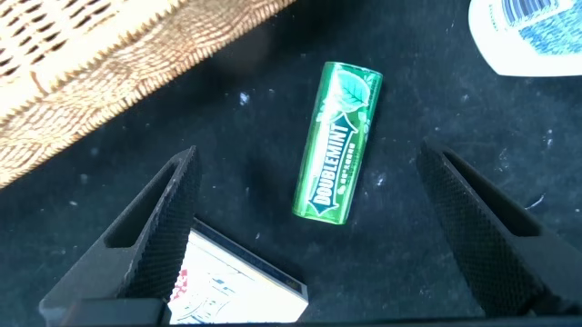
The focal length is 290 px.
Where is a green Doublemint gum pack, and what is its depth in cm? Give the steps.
Position in the image: (338, 142)
Opposite edges: (317, 220), (355, 65)
Apparent span = sqrt((355 - 317)^2 + (220 - 65)^2) = 160 px
Actual span ≈ 8.0 cm
Depth = focal length * actual span / apparent span = 290 * 8.0 / 160 = 14.5 cm
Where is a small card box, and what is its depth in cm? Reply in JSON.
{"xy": [238, 283], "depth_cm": 15.8}
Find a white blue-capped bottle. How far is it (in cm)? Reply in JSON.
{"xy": [533, 36], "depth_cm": 12.8}
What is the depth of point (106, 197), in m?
0.17
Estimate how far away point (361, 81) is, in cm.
14.4
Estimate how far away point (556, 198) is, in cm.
16.9
